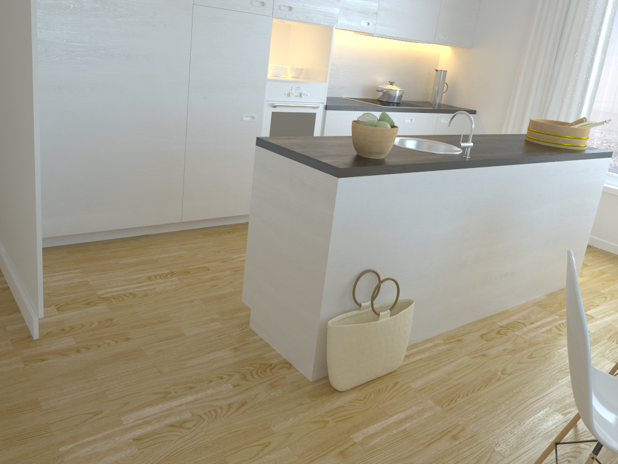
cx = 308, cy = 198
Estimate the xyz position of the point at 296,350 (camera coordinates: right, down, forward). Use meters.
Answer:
(-0.06, 0.68, 2.38)

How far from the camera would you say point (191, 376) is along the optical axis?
225cm

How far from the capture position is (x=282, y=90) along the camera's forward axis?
3977mm

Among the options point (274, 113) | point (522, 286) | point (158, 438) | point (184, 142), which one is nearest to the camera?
point (158, 438)

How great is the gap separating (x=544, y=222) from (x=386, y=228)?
140 centimetres

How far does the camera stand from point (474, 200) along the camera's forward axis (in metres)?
2.68

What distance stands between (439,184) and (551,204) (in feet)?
3.73

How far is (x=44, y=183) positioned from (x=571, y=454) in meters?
2.97

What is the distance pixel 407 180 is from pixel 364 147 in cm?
23

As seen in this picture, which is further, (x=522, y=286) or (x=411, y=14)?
(x=411, y=14)

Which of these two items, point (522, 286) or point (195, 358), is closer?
point (195, 358)

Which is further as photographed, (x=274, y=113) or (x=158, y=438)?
(x=274, y=113)

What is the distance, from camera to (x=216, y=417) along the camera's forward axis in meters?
2.02

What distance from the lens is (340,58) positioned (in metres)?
4.96

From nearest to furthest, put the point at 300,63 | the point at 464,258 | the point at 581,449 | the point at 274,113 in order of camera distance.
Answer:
the point at 581,449 → the point at 464,258 → the point at 274,113 → the point at 300,63

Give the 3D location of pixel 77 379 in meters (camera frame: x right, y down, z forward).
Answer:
(-0.93, 0.73, 2.14)

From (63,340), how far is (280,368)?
0.98m

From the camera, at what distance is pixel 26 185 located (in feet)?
7.67

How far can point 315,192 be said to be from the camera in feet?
7.16

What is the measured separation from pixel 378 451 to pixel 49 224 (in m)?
2.33

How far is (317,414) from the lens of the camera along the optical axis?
2.11 m

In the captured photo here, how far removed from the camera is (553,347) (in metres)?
2.84

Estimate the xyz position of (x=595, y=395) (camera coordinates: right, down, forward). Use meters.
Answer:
(0.88, 0.61, 1.64)
